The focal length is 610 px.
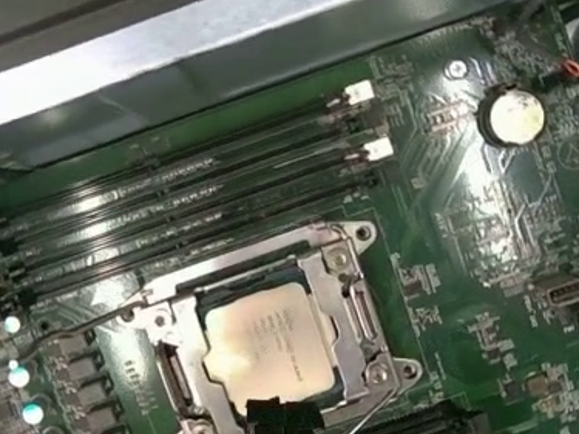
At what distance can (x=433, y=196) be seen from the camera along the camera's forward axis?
9.39 inches

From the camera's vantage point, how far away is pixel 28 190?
0.747ft

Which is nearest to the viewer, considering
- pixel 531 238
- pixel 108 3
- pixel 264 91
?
pixel 108 3

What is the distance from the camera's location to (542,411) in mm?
249

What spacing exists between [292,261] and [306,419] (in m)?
0.090

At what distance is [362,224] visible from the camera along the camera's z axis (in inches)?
9.31

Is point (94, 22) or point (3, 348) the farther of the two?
point (3, 348)

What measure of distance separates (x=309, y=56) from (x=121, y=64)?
0.133 meters

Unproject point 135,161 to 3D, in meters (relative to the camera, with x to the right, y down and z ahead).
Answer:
(-0.059, -0.021, 0.229)

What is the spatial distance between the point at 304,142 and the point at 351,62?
0.035m

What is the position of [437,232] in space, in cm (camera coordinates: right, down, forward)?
(5.7, 0.6, 24.0)

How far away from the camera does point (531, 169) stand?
0.240 m

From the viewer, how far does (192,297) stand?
229 mm

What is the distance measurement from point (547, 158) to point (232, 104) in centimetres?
12.2

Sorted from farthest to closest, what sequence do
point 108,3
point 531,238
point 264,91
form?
point 531,238 > point 264,91 > point 108,3

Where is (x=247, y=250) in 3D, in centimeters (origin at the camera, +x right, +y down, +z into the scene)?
(-1.6, 1.3, 23.4)

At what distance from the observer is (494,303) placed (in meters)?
0.244

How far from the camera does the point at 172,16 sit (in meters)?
0.080

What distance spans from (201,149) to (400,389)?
0.397ft

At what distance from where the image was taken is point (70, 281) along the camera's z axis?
0.761ft

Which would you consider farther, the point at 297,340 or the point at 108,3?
the point at 297,340

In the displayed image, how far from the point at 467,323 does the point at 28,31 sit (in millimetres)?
206
